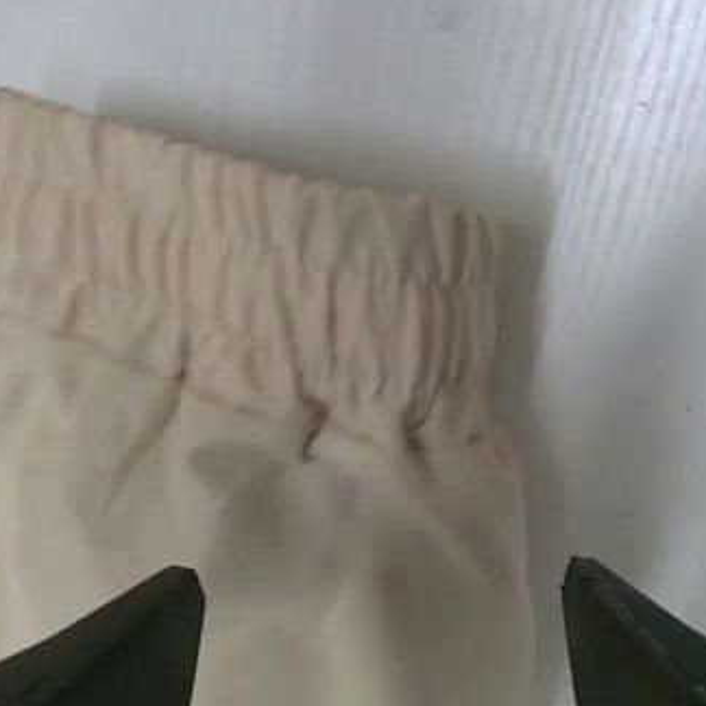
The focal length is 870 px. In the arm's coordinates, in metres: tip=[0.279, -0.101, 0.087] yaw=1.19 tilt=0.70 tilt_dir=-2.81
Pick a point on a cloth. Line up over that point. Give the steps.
Cloth: at (186, 356)
Spot straight below the gripper: (486, 494)
Offset right in the picture ≈ -0.071 m
Offset up in the picture ≈ 0.026 m
Picture right, in the arm's axes = (cos(yaw), sin(yaw)) = (cos(1.19), sin(1.19)) = (0.372, 0.928)
Picture up, in the arm's axes = (-sin(yaw), cos(yaw)) = (-0.928, 0.372)
Move = offset right × picture right + offset up × picture up = -0.071 × (0.372, 0.928) + 0.026 × (-0.928, 0.372) = (-0.051, -0.056) m
Goal = tip + move = (0.279, -0.101) + (-0.051, -0.056) = (0.228, -0.157) m
Length of the move = √((-0.051)² + (-0.056)²) = 0.076 m
Already lined up (within 0.02 m)? 0.076 ≥ 0.02, so no
